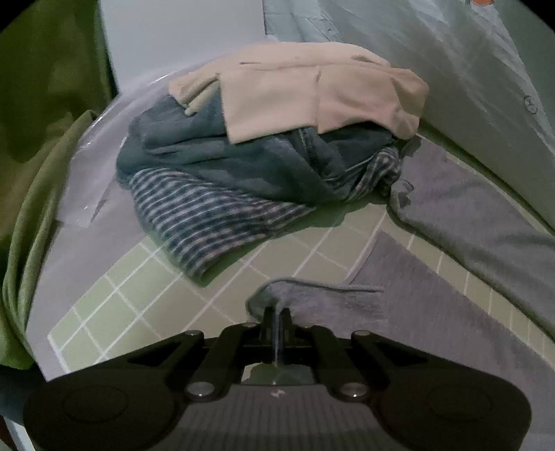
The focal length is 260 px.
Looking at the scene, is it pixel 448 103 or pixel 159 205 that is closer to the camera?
pixel 159 205

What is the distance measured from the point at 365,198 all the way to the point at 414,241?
7.2cm

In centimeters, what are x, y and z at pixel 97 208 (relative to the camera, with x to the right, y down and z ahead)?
(-21.1, -5.1, 24.3)

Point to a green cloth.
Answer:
(31,207)

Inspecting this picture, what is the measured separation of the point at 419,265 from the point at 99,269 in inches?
12.02

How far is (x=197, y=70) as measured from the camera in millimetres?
287

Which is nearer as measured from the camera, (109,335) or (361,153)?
(109,335)

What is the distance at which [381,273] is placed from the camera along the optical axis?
21.2cm

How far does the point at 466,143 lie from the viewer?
1.133ft

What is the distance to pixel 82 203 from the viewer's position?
240 mm

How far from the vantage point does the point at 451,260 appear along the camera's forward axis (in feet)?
0.742

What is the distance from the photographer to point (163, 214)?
0.200 m

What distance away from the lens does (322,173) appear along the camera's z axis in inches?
8.69

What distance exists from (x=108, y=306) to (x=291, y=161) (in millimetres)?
199

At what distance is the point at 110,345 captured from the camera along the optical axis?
0.161 m

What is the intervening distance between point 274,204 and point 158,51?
405 millimetres

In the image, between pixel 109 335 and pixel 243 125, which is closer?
pixel 109 335

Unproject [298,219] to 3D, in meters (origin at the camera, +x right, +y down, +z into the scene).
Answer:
(0.017, -0.029, 0.229)
